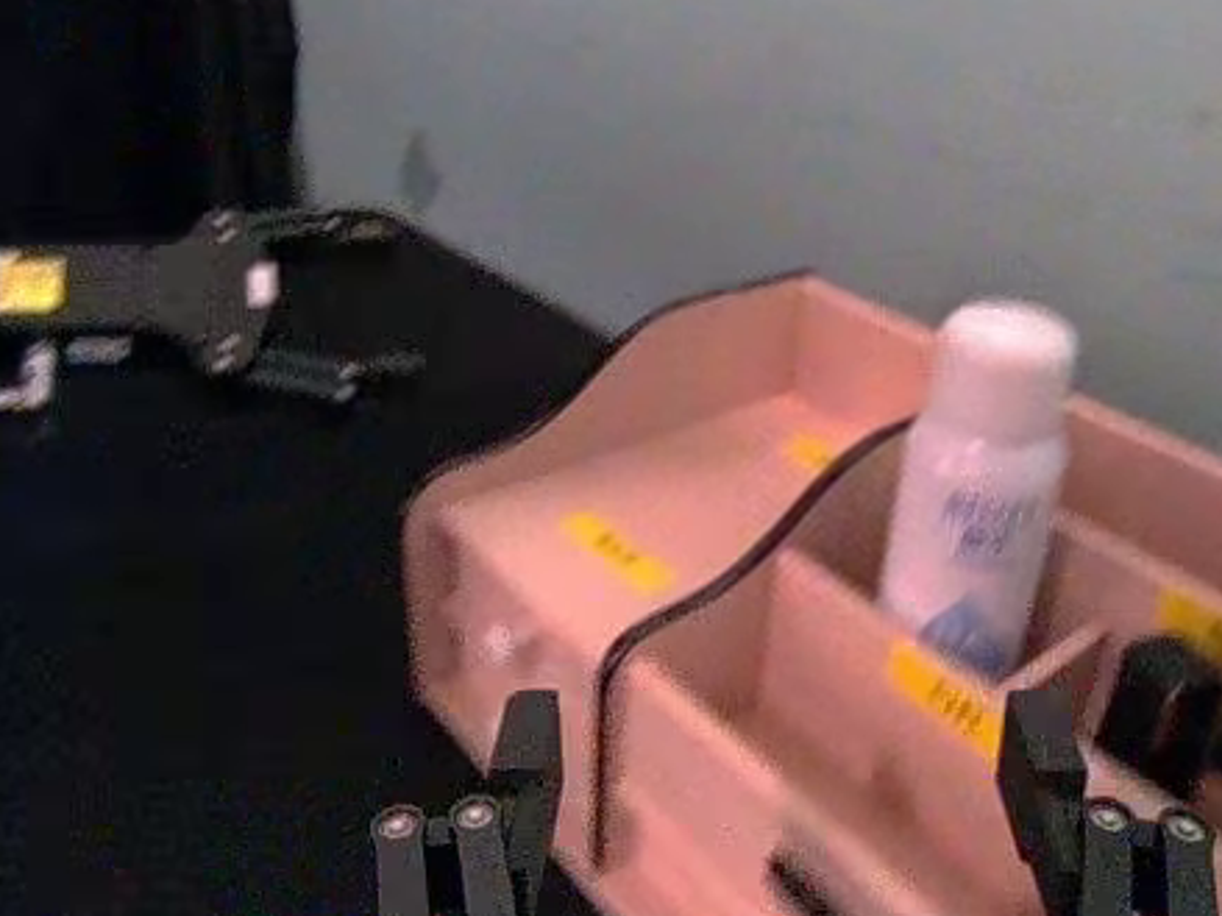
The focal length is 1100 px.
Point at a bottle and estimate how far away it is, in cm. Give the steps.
Position in the image: (981, 469)
Endpoints: (944, 651), (1016, 302)
Span in the image = √((1016 - 944)² + (651 - 302)²) = 356 px
Actual span ≈ 10.0 cm
Depth = focal length × actual span / span in the image = 1100 × 10.0 / 356 = 30.9 cm
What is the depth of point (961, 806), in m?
0.300
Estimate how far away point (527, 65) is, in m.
0.733
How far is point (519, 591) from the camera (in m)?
0.347
